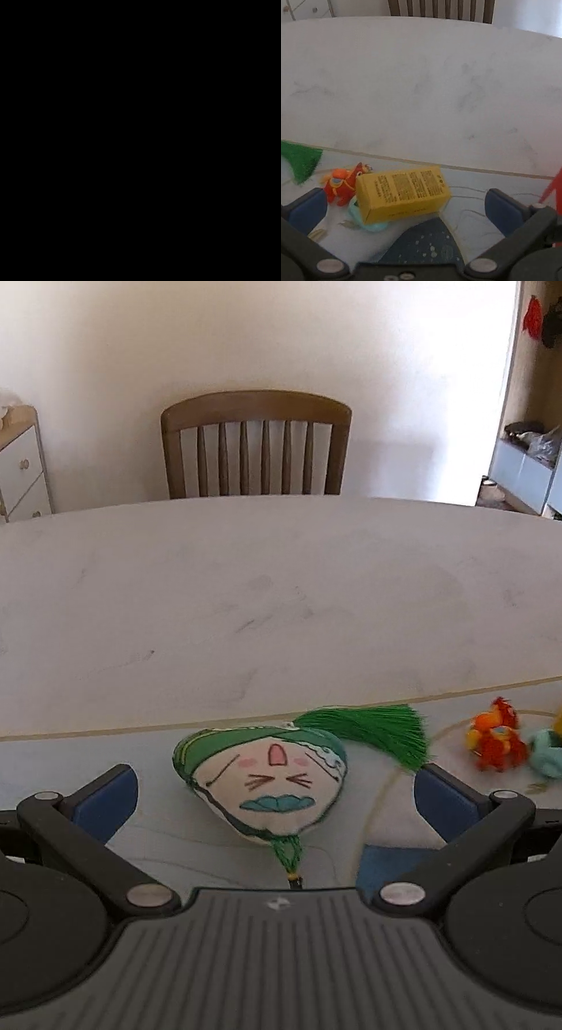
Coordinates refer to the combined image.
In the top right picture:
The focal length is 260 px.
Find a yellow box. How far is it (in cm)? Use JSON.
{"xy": [402, 194], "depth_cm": 19.3}
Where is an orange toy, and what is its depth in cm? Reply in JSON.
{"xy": [343, 182], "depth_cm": 23.7}
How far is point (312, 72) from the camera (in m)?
0.376
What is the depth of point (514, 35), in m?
0.394
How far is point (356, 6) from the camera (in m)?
1.134
